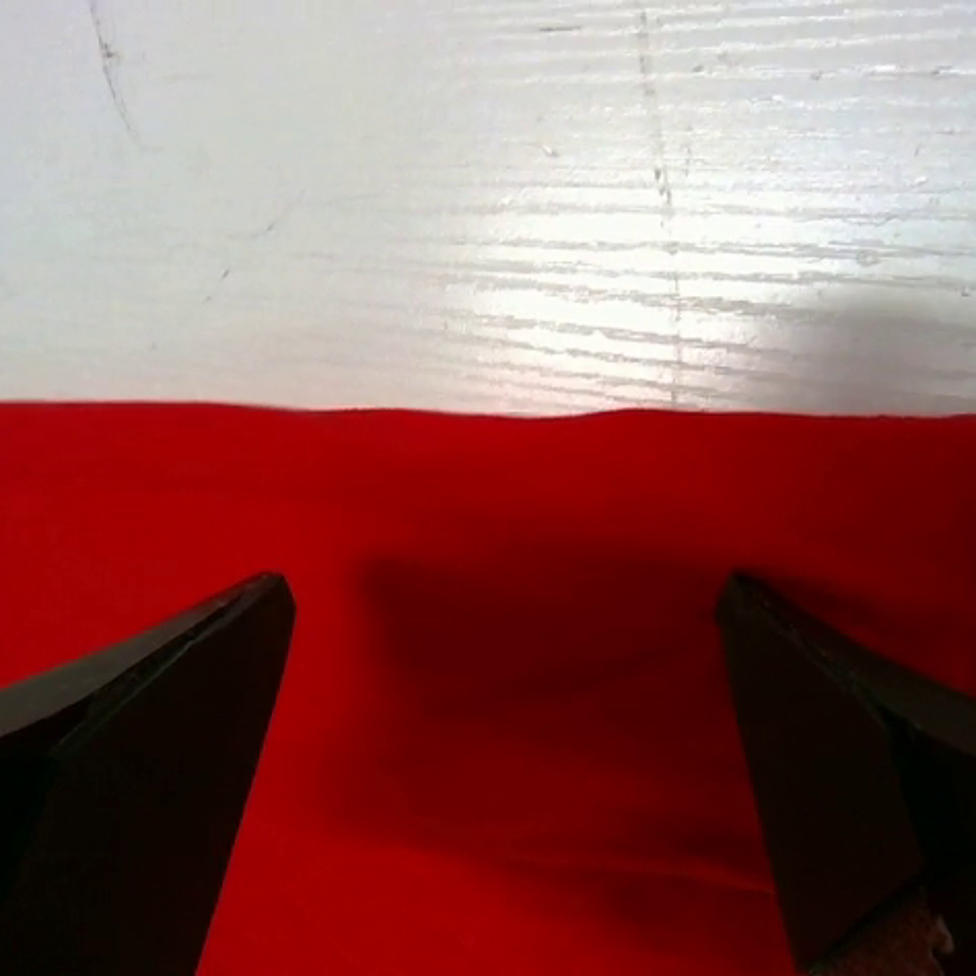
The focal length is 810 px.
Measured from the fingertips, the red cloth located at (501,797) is 2.0 inches away.
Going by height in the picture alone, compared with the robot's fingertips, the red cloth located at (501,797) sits lower.
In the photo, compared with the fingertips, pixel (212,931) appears lower.
